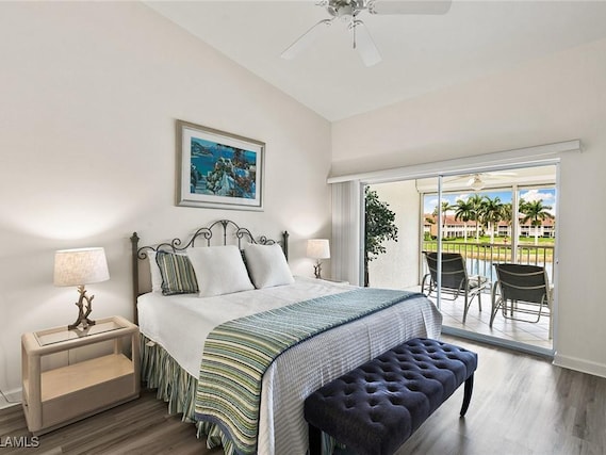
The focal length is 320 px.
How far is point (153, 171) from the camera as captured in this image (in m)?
3.15

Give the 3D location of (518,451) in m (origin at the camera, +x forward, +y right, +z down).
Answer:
(1.86, 1.25, 1.30)

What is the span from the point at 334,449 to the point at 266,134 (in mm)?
3374

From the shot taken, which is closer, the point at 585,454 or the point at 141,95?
the point at 585,454

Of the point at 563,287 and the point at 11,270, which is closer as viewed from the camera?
the point at 11,270

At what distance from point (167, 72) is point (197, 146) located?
2.43 feet

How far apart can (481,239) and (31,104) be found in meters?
4.58

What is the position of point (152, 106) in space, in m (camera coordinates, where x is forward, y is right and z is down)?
(3.11, -1.44, -1.16)

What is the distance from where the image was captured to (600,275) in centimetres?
282

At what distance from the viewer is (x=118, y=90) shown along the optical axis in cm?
290

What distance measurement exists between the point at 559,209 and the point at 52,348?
426 cm

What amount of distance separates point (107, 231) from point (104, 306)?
0.66m

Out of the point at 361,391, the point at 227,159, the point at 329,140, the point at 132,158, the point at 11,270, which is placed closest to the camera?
the point at 361,391

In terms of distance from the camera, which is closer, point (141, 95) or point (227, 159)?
point (141, 95)

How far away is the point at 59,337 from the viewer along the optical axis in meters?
2.29

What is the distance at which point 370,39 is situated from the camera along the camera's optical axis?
7.32 ft

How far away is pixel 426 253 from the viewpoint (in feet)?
13.9

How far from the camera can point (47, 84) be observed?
2.54 metres

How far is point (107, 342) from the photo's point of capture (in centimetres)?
286

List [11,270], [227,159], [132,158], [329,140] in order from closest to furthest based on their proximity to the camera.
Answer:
1. [11,270]
2. [132,158]
3. [227,159]
4. [329,140]

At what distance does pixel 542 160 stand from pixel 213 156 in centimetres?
337

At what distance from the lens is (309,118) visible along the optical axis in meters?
4.65

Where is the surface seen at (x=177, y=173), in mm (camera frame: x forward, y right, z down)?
(3300, -1278, -553)
